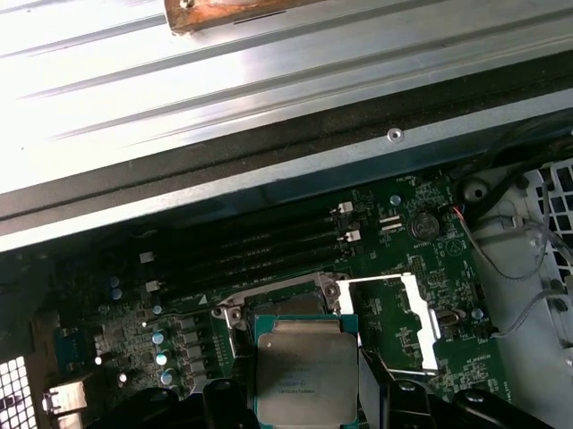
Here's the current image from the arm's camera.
- Give me the range from the camera to the cpu cover near column 398, row 323. Answer in centimeters. Round it. Don't use digits.
- twenty-five centimetres
- Depth of the spot at column 128, row 335 from the viewer, in centimeters? Round it. Don't use digits.
- twenty-six centimetres
- What distance is there between the spot at column 353, row 201 and the cpu cover near column 398, row 323, in centimeters? Round it. Don't use digits.
- nine centimetres
- Checking: how far is the spot at column 162, row 303 from my camera right now, in centimeters? Round it. Don't use digits.
- twenty-six centimetres
